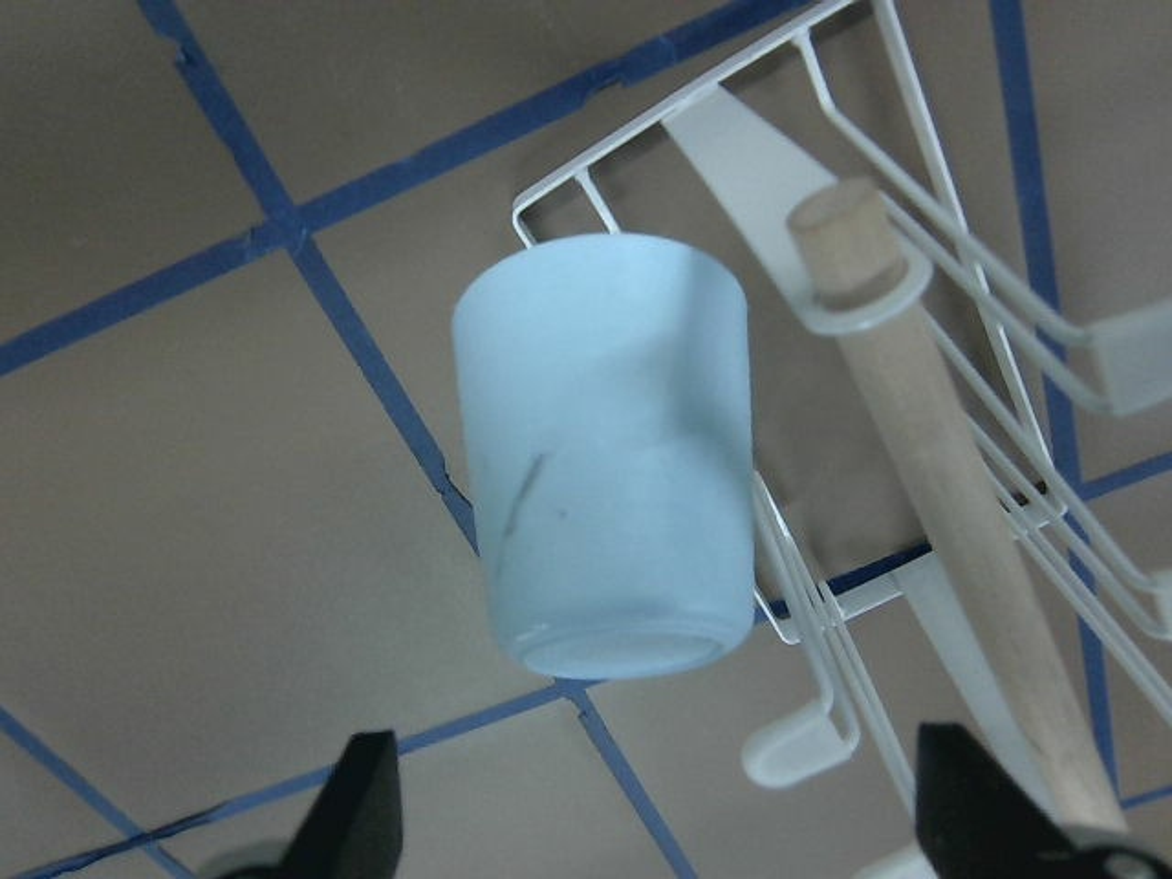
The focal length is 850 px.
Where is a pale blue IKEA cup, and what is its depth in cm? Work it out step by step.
Location: (605, 343)
Opposite edges: (596, 235), (615, 675)
Size in pixels = sqrt((615 - 596)**2 + (675 - 235)**2) = 440 px
Real size ~ 8.7 cm
Depth = focal length * real size / size in pixels = 850 * 8.7 / 440 = 16.8 cm
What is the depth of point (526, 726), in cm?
41.5
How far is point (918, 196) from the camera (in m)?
0.29
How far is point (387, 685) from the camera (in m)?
0.40
